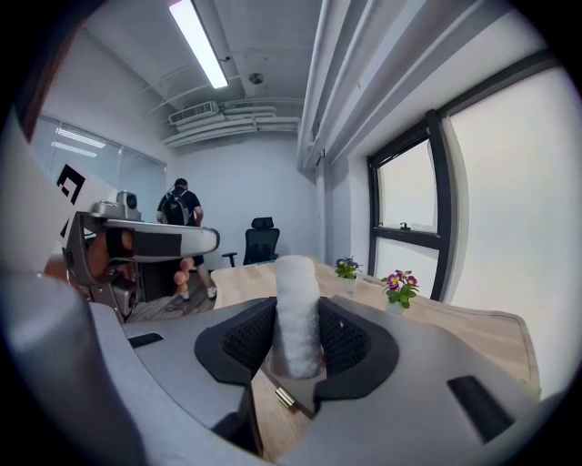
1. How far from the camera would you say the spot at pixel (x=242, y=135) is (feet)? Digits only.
8.1
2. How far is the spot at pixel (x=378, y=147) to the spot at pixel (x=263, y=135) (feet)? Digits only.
7.5
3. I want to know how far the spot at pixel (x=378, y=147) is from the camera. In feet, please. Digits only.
3.9
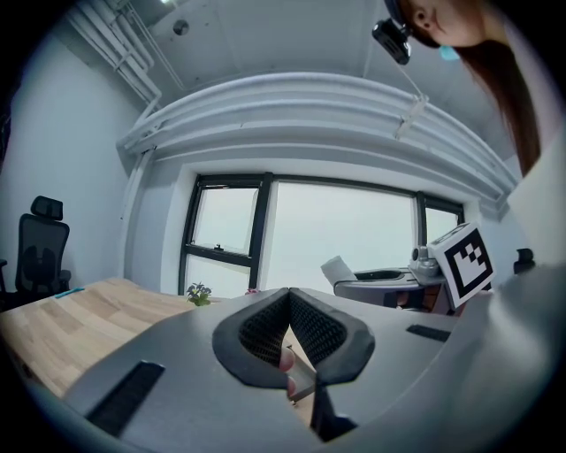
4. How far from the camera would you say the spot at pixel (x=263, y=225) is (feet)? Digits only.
4.0
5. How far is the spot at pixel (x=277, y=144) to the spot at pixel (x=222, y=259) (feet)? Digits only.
4.0
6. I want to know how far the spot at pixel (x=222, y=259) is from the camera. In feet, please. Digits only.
4.2
